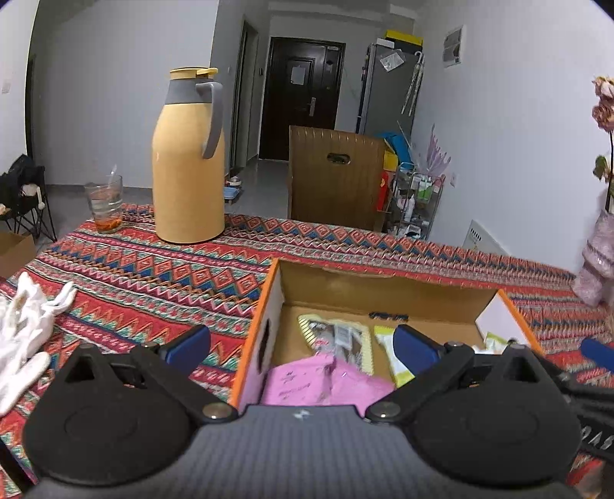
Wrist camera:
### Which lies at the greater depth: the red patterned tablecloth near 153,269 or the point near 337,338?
The red patterned tablecloth

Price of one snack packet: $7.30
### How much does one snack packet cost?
$7.30 per packet

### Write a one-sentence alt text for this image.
A gripper reaches toward an open box of packets on a table with a patterned cloth, with a dark door in the background.

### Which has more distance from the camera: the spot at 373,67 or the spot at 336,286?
The spot at 373,67

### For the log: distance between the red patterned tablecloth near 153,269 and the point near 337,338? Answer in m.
0.30m

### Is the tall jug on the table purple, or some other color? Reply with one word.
Yellow

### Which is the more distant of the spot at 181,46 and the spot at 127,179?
The spot at 127,179

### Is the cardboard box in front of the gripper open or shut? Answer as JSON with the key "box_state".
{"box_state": "open"}

